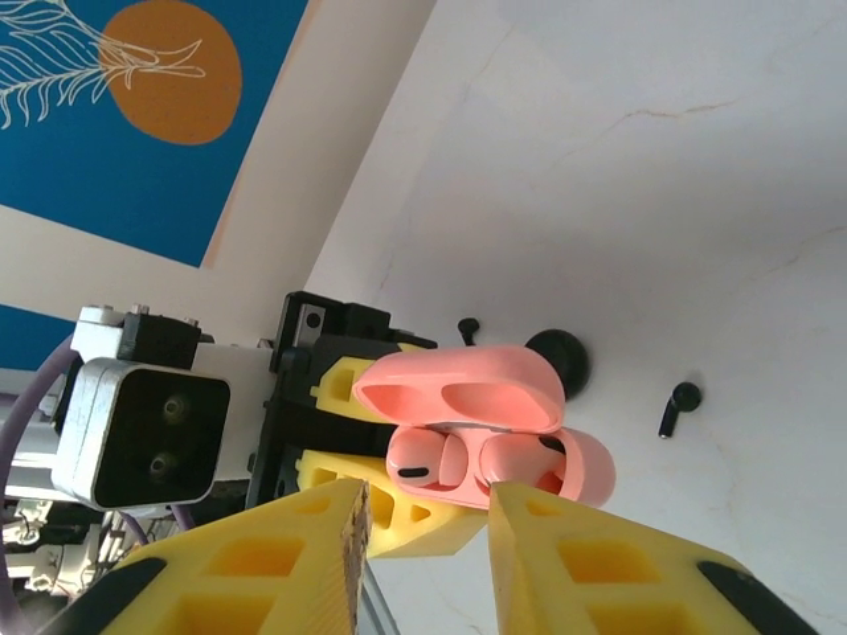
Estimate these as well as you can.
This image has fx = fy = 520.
Question: If this photo were flipped vertically, which side of the black round disc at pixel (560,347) would the earbud at pixel (425,457) appear on, right or left?
Answer: left

Question: Scanning the image like a line of Arabic text, which would you come to first, the black round disc or the earbud at pixel (425,457)?
Answer: the black round disc

Question: Switching sharp focus from the earbud at pixel (425,457) to the black round disc, should the focus distance move farther or nearer?
Answer: farther

Question: Would the earbud at pixel (425,457) have a bigger row number than the black round disc in an image array where row 0 is the top?
Answer: yes

Question: Suppose the image is rotated 180 degrees. Which of the earbud at pixel (425,457) or the black round disc would end up nearer the top edge?
Answer: the earbud

